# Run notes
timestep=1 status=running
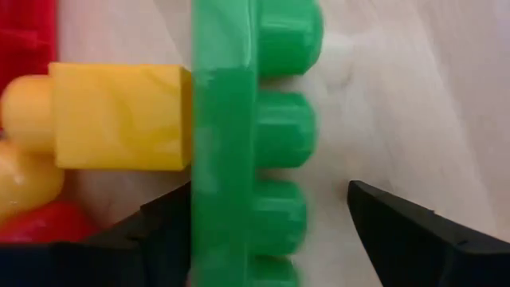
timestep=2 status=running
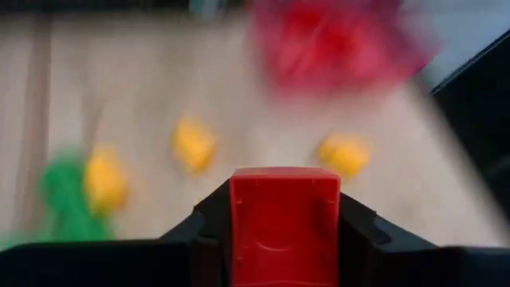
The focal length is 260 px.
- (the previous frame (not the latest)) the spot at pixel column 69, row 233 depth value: 4 inches
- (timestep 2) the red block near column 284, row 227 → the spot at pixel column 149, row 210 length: 10 inches
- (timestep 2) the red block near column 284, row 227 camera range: 3 inches
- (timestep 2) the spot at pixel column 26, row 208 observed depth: 10 inches
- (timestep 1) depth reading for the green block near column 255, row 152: 3 inches
